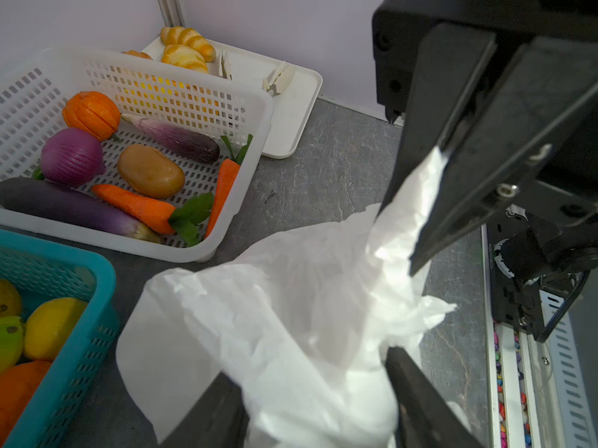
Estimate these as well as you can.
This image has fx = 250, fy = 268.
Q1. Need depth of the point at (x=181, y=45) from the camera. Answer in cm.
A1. The depth is 51.2 centimeters.

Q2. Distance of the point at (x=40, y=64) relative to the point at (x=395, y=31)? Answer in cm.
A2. Just about 51.5 centimeters.

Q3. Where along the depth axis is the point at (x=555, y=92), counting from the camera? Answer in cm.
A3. About 5.7 centimeters from the camera.

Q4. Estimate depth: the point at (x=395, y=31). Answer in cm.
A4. Looks like 8.9 centimeters.

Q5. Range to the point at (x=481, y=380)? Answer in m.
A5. 0.307 meters, roughly.

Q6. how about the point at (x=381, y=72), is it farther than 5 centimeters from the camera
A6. yes

